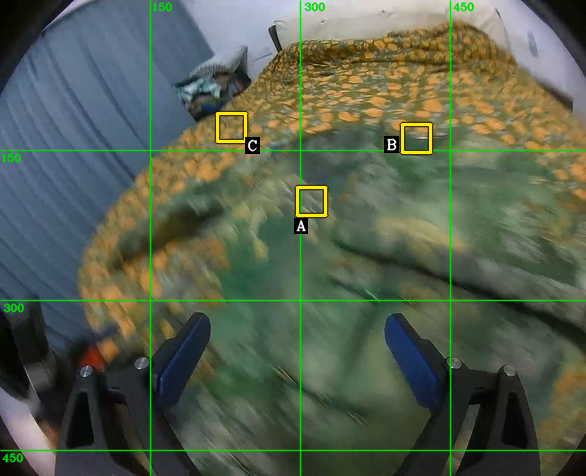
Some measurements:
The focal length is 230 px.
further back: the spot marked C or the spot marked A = the spot marked C
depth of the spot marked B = 26.5 cm
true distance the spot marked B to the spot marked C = 66.1 cm
